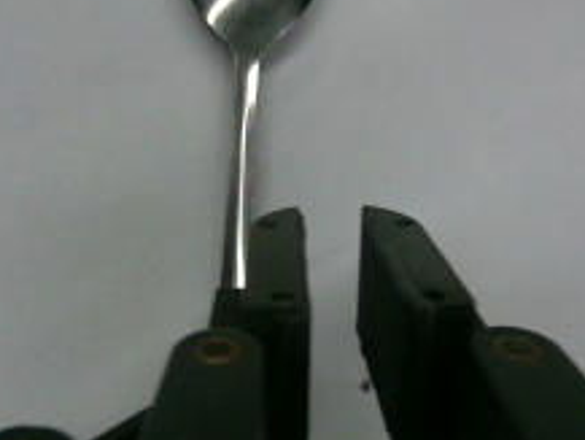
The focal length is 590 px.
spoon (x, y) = (249,14)
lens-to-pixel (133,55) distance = 13.7 cm
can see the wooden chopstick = no
